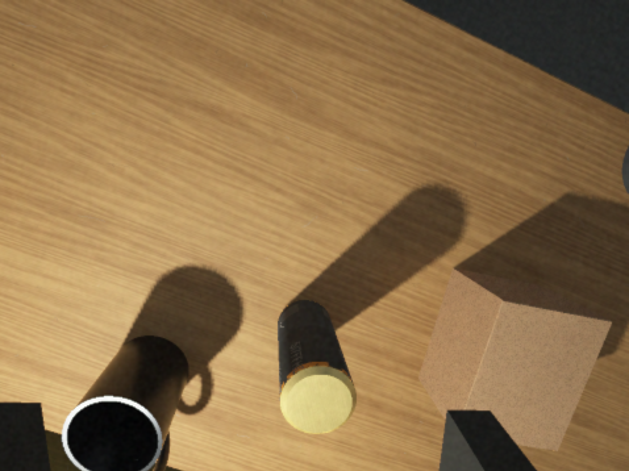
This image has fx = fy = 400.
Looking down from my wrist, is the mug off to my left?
yes

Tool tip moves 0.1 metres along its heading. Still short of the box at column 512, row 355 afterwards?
yes

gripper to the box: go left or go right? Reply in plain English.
Right for the box.

